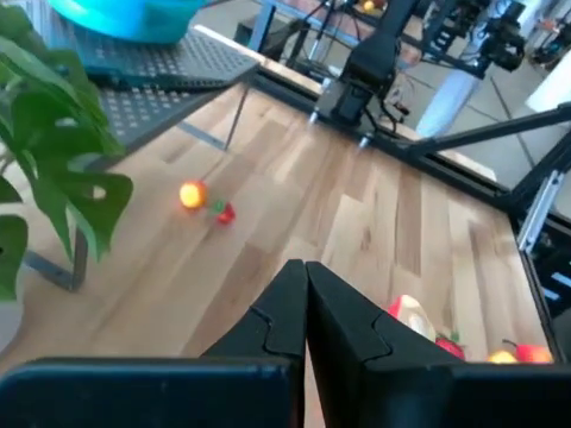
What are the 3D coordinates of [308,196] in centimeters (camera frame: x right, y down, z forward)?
(3.3, -2.5, 56.1)

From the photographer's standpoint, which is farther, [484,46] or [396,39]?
[484,46]

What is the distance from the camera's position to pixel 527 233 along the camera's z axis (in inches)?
27.15

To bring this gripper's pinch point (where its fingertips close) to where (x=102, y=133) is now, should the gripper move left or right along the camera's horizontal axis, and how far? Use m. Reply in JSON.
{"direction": "left", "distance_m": 0.106}

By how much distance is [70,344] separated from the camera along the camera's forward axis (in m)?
0.293

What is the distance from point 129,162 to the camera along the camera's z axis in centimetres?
47.1

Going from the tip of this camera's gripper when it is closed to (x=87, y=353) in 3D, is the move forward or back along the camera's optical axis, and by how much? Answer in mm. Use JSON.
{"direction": "forward", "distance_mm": 183}

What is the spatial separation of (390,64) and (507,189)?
347mm

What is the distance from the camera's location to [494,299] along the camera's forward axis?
54.6 centimetres

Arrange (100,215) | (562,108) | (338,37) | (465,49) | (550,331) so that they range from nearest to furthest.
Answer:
(100,215) < (550,331) < (562,108) < (338,37) < (465,49)

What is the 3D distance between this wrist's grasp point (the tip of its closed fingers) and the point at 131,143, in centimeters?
22.3

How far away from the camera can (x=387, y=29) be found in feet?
2.095

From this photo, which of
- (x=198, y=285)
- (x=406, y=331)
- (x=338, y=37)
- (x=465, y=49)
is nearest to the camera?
(x=406, y=331)

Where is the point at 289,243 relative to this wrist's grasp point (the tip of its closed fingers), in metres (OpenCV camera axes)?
(0.000, 0.016, 0.364)

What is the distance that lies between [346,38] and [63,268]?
1604mm

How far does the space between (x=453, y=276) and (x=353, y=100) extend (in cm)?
36.7

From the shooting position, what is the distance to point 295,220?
1.671 ft

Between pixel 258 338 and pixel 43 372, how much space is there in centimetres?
3.5

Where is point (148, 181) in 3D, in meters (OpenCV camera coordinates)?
(-0.167, -0.040, 0.459)

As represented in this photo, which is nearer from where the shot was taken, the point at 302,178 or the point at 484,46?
the point at 302,178

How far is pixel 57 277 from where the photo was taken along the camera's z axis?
12.83 inches

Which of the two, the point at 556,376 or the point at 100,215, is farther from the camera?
the point at 100,215

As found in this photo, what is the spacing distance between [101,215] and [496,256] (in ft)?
2.019

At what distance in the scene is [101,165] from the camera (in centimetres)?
23.0

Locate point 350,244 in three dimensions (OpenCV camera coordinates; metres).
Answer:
(0.085, 0.040, 0.516)

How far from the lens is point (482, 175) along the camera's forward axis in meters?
0.805

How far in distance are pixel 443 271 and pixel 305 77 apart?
0.540 metres
